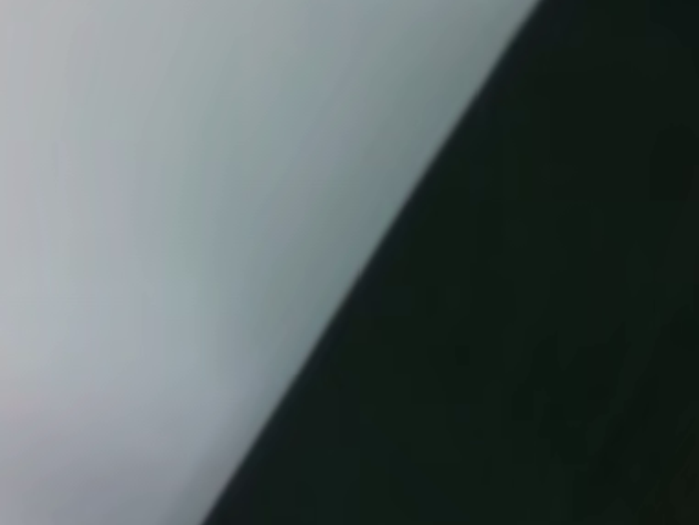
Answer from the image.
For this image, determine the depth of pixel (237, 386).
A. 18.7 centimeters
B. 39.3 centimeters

B

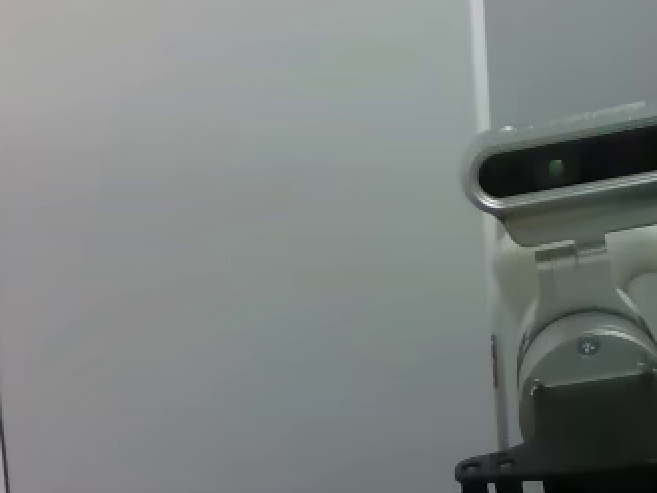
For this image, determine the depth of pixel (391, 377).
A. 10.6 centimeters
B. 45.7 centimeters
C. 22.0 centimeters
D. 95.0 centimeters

D

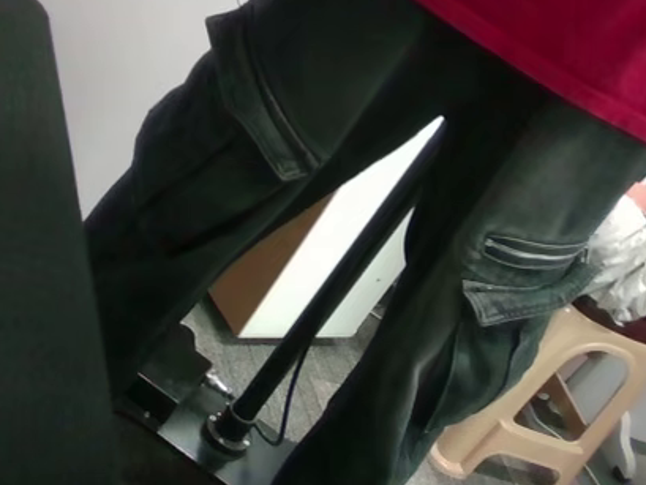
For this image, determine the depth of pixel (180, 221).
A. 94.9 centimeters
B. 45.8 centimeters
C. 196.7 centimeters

A

